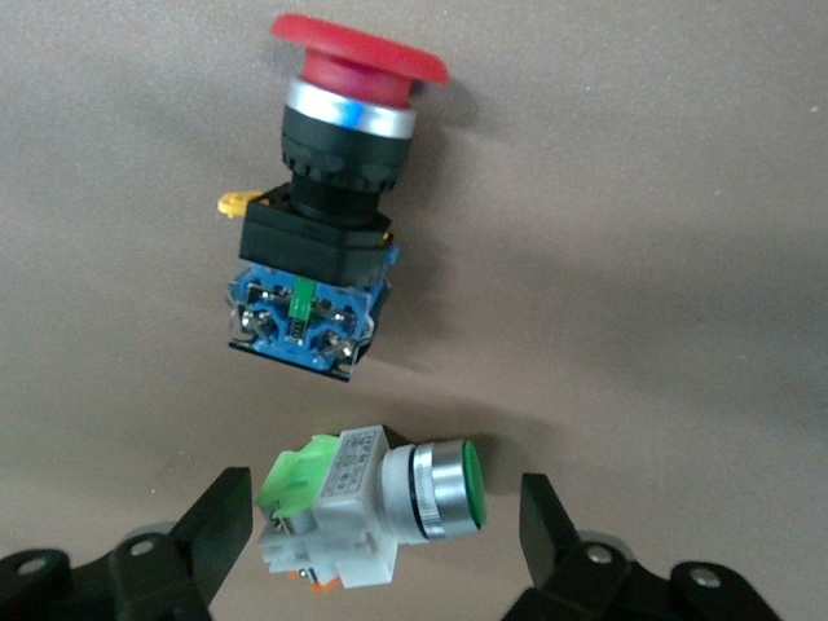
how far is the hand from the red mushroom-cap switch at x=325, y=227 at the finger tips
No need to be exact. about 10 centimeters
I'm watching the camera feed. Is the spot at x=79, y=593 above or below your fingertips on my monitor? below
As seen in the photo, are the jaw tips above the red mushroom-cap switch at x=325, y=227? no
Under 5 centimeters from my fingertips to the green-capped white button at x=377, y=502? yes
